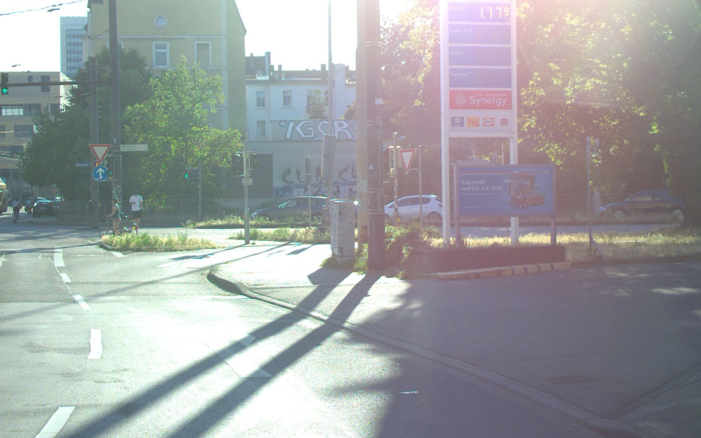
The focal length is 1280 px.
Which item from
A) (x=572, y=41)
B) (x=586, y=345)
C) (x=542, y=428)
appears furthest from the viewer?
(x=572, y=41)

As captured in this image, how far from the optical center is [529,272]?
21732mm

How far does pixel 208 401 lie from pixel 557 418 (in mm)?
2711

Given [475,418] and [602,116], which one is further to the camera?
[602,116]

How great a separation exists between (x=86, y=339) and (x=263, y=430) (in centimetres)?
645

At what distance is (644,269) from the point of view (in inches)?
879

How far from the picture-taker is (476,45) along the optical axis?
96.5ft

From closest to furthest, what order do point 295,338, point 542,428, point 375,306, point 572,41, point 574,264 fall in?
point 542,428, point 295,338, point 375,306, point 574,264, point 572,41

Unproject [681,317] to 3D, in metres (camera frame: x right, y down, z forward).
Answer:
(3.80, 1.13, 14.70)

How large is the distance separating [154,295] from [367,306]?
189 inches

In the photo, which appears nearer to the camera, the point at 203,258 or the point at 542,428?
the point at 542,428

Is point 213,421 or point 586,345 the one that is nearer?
point 213,421

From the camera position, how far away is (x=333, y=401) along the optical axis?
9983mm

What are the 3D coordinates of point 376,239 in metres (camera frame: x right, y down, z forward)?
(0.60, 0.47, 29.67)

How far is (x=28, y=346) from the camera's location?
14.1m

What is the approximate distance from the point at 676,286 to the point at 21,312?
31.7ft

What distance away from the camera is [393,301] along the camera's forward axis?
1877 cm

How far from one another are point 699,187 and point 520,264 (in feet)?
58.7

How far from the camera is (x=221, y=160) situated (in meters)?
76.8

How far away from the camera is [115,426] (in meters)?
8.92

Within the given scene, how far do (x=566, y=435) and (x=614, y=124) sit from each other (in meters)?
26.5

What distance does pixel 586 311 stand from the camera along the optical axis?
52.2ft

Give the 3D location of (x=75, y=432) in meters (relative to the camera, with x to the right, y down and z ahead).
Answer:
(-1.85, 1.42, 8.60)
